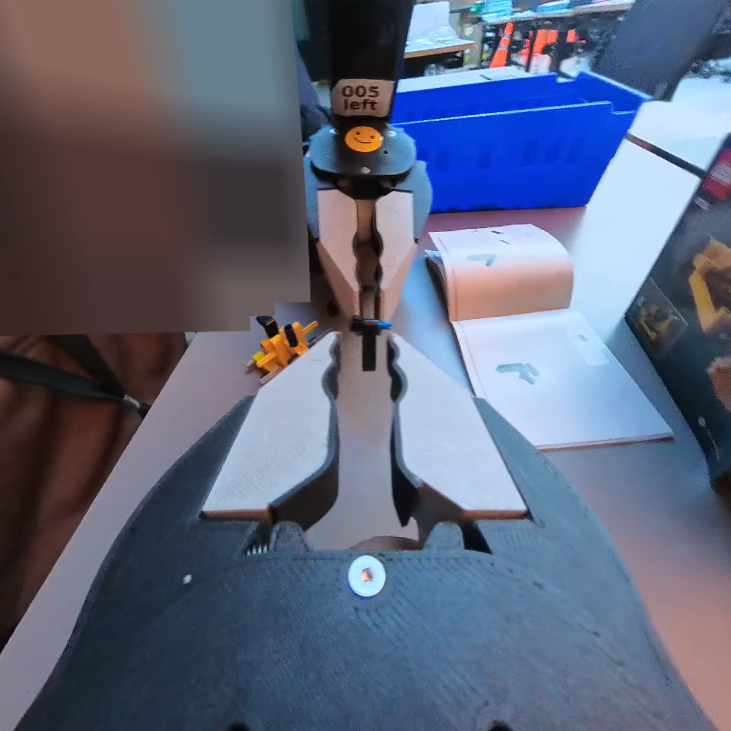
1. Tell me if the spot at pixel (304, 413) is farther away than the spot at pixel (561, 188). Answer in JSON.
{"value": false}
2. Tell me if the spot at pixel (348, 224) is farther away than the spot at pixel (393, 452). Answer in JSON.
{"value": true}
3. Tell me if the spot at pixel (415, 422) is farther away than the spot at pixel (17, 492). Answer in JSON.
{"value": false}
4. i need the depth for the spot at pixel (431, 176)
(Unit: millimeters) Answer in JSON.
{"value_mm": 370}
